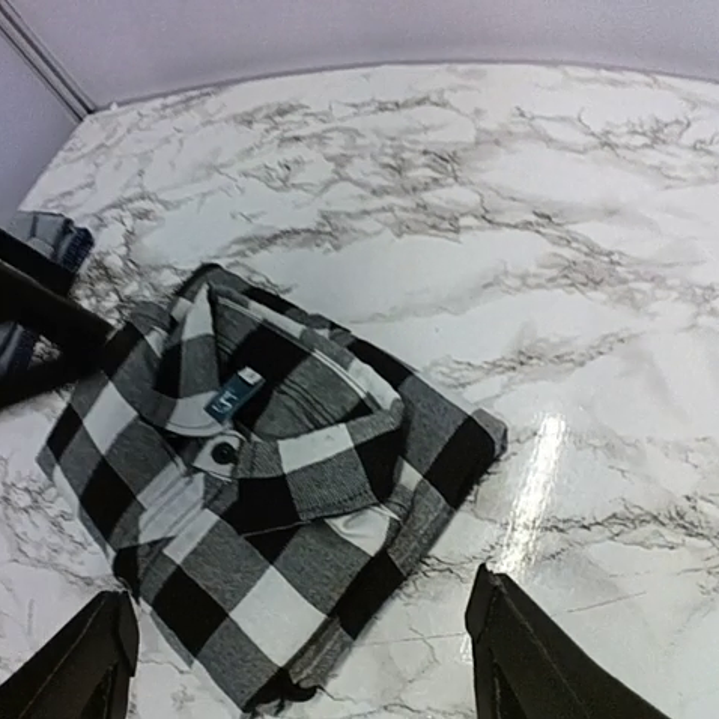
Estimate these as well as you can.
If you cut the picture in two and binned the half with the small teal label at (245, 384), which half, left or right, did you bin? left
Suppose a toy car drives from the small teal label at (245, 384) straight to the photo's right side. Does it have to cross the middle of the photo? yes
